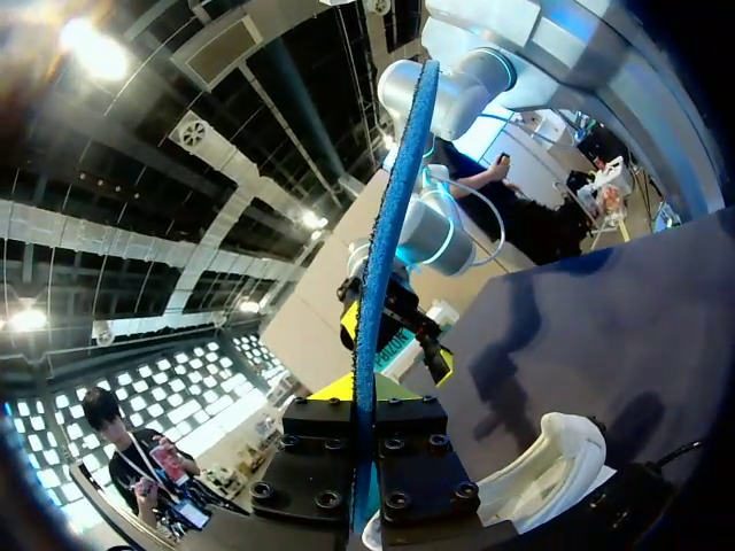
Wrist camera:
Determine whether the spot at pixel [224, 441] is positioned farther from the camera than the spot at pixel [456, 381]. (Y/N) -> Y
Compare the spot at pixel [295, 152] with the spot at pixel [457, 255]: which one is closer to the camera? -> the spot at pixel [457, 255]
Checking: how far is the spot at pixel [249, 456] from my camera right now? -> 571.5 cm
